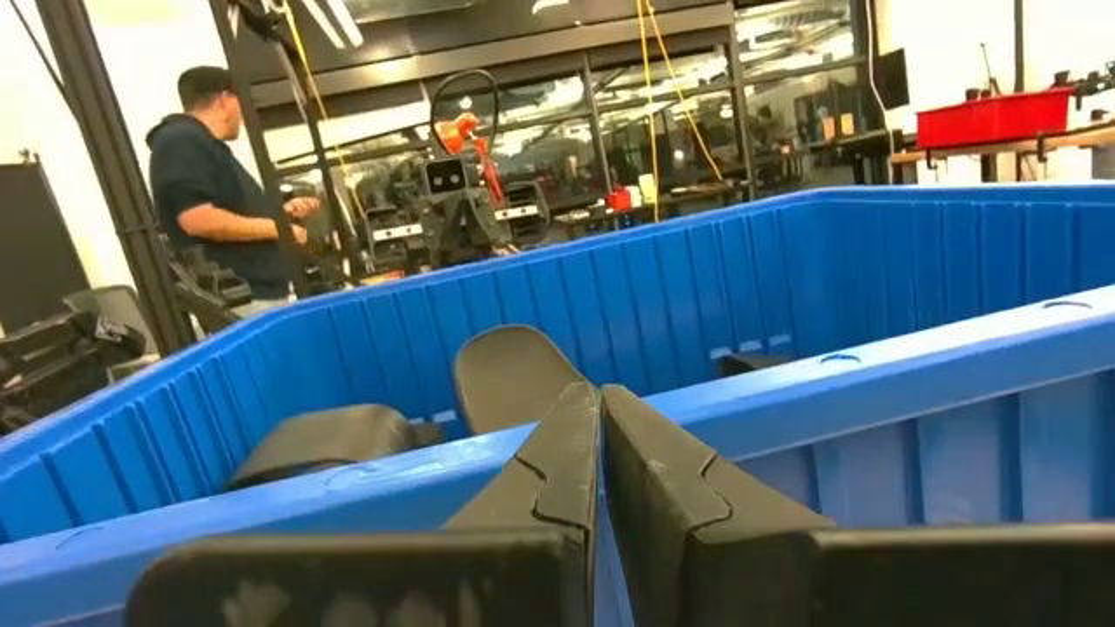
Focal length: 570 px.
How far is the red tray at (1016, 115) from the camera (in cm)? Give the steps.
Real size ≈ 21.1 cm
Opposite edges: (993, 98), (998, 141)
Apparent size = √((998 − 993)² + (141 − 98)²) = 43 px
Depth = focal length × real size ÷ apparent size = 570 × 21.1 ÷ 43 = 279.7 cm
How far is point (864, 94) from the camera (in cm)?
377.2
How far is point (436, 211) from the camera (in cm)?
60.4
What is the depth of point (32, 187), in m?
2.893
